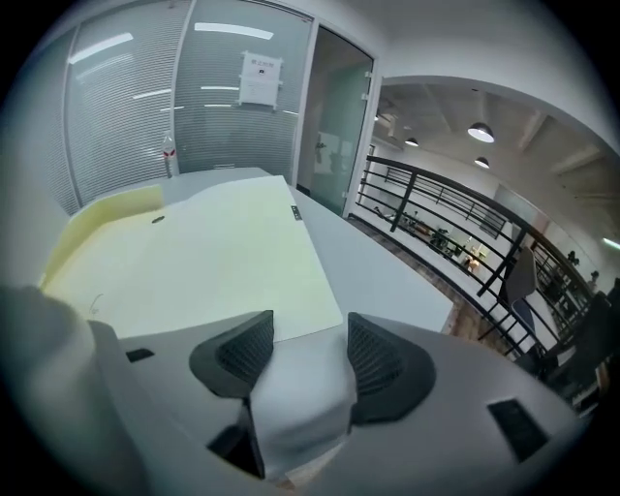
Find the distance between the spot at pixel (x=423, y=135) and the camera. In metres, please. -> It's 3.115 m away.
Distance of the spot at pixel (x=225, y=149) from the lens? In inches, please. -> The camera is 38.5 in from the spot at pixel (x=225, y=149).
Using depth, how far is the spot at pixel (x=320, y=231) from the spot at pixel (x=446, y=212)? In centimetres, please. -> The distance is about 518.8 cm.
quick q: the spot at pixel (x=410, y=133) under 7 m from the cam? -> yes
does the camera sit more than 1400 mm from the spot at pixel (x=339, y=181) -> yes
